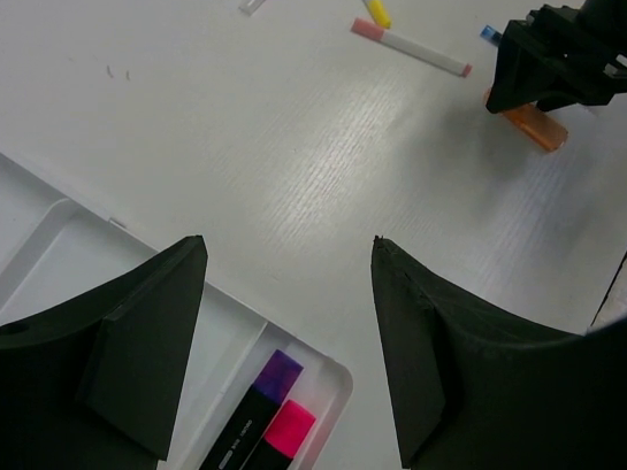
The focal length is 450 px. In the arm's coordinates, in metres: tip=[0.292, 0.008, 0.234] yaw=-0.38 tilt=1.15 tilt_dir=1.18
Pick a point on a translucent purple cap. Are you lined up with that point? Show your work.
Translucent purple cap: pixel (281, 371)
Where the gripper would land if it went straight down: (288, 293)
Gap right in the image ≈ -0.004 m
Gap up in the image ≈ -0.059 m
Image right, in the arm's axes = (cos(yaw), sin(yaw)) = (cos(-0.38), sin(-0.38)) = (0.929, -0.371)
Image up, in the arm's axes = (-sin(yaw), cos(yaw)) = (0.371, 0.929)
Move = gap right × image right + gap up × image up = -0.004 × (0.929, -0.371) + (-0.059) × (0.371, 0.929) = (-0.026, -0.053) m
Goal = tip + move = (0.292, 0.008) + (-0.026, -0.053) = (0.266, -0.045) m
Length of the move = √((-0.026)² + (-0.053)²) = 0.059 m
Lined up (within 0.02 m)? 0.059 ≥ 0.02, so no
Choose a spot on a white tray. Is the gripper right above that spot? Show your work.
White tray: pixel (20, 246)
Where the gripper would land if it went straight down: (288, 293)
Gap right in the image ≈ -0.200 m
Gap up in the image ≈ 0.033 m
Image right, in the arm's axes = (cos(yaw), sin(yaw)) = (cos(-0.38), sin(-0.38)) = (0.929, -0.371)
Image up, in the arm's axes = (-sin(yaw), cos(yaw)) = (0.371, 0.929)
Move = gap right × image right + gap up × image up = -0.200 × (0.929, -0.371) + 0.033 × (0.371, 0.929) = (-0.174, 0.105) m
Goal = tip + move = (0.292, 0.008) + (-0.174, 0.105) = (0.118, 0.113) m
Length of the move = √((-0.174)² + 0.105²) = 0.203 m
Lined up (within 0.02 m)? 0.203 ≥ 0.02, so no
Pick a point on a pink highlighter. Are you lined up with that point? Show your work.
Pink highlighter: pixel (289, 430)
Where the gripper would land if it went straight down: (288, 293)
Gap right in the image ≈ 0.001 m
Gap up in the image ≈ -0.100 m
Image right, in the arm's axes = (cos(yaw), sin(yaw)) = (cos(-0.38), sin(-0.38)) = (0.929, -0.371)
Image up, in the arm's axes = (-sin(yaw), cos(yaw)) = (0.371, 0.929)
Move = gap right × image right + gap up × image up = 0.001 × (0.929, -0.371) + (-0.100) × (0.371, 0.929) = (-0.036, -0.093) m
Goal = tip + move = (0.292, 0.008) + (-0.036, -0.093) = (0.256, -0.085) m
Length of the move = √((-0.036)² + (-0.093)²) = 0.100 m
Lined up (within 0.02 m)? 0.100 ≥ 0.02, so no
